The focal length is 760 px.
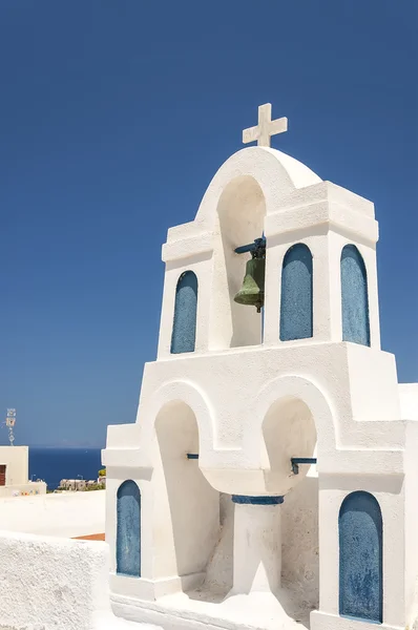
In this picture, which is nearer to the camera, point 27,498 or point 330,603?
point 330,603

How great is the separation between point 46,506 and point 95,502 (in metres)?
1.41

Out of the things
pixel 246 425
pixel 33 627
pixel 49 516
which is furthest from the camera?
pixel 49 516

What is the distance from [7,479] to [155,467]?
62.7 ft

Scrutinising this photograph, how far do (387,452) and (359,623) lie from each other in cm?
171

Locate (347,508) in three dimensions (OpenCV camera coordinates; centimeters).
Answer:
(140, 197, 775)

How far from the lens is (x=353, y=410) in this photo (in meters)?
7.86

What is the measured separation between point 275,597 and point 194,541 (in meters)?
1.66

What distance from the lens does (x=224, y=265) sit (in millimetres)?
9898

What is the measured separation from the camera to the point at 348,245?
8844 millimetres

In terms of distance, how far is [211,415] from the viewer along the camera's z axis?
9.09m

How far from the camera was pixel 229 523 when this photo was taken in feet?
34.4

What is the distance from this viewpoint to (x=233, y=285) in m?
10.0

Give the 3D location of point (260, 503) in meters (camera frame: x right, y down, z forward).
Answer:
(0.62, 2.24, 9.08)

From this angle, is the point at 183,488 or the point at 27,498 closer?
the point at 183,488

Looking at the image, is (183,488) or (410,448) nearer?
(410,448)

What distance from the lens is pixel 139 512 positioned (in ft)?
32.0

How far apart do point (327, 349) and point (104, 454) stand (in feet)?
12.2

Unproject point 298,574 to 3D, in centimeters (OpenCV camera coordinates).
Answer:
(108, 312, 917)

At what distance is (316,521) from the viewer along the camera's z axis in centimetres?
942

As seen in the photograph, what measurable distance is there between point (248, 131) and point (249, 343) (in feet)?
9.26

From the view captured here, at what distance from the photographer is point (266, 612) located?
28.1ft

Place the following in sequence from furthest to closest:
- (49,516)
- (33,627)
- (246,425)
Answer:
(49,516) > (246,425) > (33,627)
